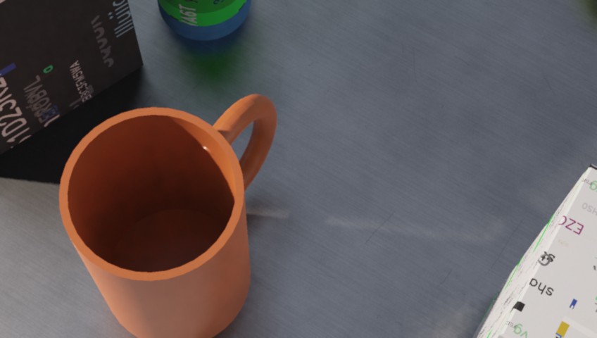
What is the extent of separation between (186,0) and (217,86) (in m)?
0.048

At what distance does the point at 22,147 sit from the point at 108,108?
0.146 ft

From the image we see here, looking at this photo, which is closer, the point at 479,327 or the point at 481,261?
the point at 479,327

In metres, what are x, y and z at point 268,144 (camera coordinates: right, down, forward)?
(-0.013, -0.010, 0.474)

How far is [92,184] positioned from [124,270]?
0.056 meters

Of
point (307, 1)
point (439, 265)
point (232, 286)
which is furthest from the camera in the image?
point (307, 1)

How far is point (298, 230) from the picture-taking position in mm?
508

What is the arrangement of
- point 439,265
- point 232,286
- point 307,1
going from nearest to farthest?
point 232,286
point 439,265
point 307,1

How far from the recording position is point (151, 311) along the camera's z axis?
42.7cm

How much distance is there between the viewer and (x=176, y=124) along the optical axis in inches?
16.29

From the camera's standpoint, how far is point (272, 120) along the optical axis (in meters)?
0.456

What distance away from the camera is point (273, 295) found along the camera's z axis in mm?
497

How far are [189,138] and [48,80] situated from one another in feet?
0.333

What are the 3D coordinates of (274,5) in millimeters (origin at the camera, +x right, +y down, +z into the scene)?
(-12, -82, 551)

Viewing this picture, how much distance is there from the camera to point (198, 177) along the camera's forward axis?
462 millimetres

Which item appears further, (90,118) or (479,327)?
(90,118)

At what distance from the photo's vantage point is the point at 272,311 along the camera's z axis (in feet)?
1.622

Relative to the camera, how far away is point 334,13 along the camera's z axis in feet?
1.805

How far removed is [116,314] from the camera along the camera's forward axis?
471mm

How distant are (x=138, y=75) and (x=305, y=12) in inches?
3.51

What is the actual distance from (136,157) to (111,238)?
0.196 feet

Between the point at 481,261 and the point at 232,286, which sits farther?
the point at 481,261

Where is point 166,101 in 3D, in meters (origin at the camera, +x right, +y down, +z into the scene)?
(-0.064, -0.033, 0.531)
